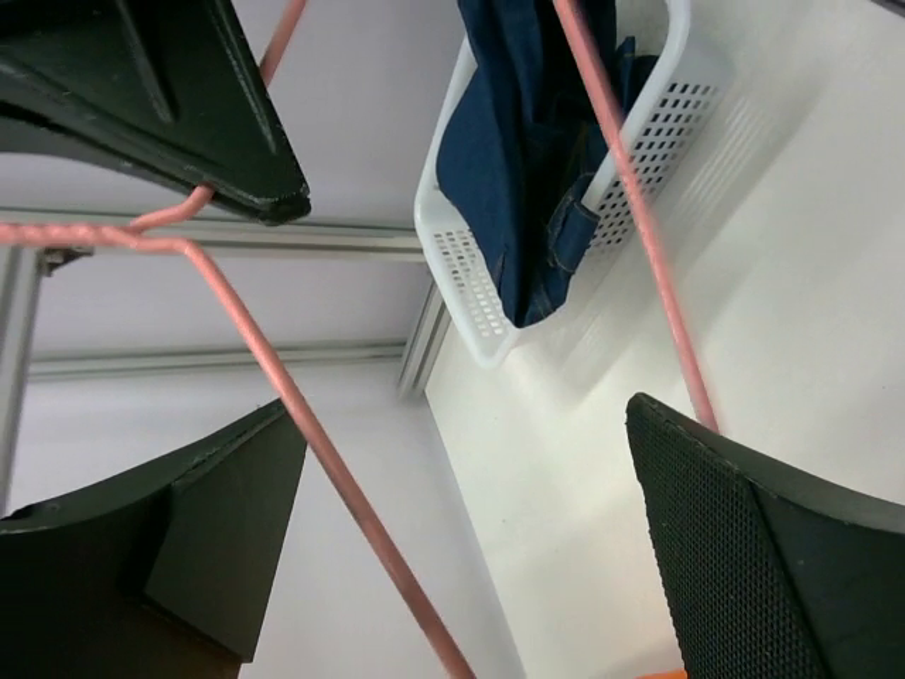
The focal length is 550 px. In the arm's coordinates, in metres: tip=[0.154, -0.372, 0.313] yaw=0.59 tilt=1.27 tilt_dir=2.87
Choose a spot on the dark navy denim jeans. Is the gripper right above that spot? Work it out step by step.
Dark navy denim jeans: pixel (516, 128)
Going straight down, the gripper lands: right of the picture
Gap right in the picture ~ -0.229 m
Gap up in the picture ~ 0.162 m
Picture right, in the arm's axes = (cos(yaw), sin(yaw)) = (cos(0.59), sin(0.59)) = (0.831, 0.556)
Picture up, in the arm's axes = (-sin(yaw), cos(yaw)) = (-0.556, 0.831)
Move = gap right * picture right + gap up * picture up = -0.229 * (0.831, 0.556) + 0.162 * (-0.556, 0.831) = (-0.280, 0.007) m
Target = tip + move = (0.154, -0.372) + (-0.280, 0.007) = (-0.126, -0.365) m
Length of the move = sqrt((-0.280)**2 + 0.007**2) = 0.280 m
Lined up (within 0.02 m)? 0.280 >= 0.02, so no
